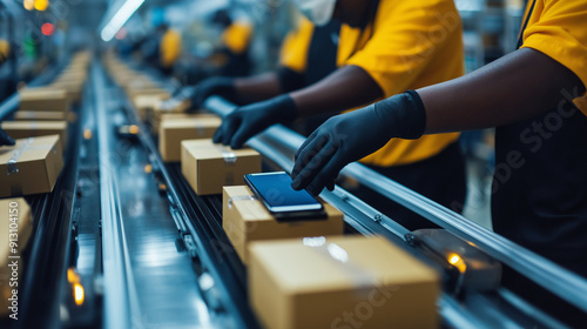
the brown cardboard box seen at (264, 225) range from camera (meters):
0.882
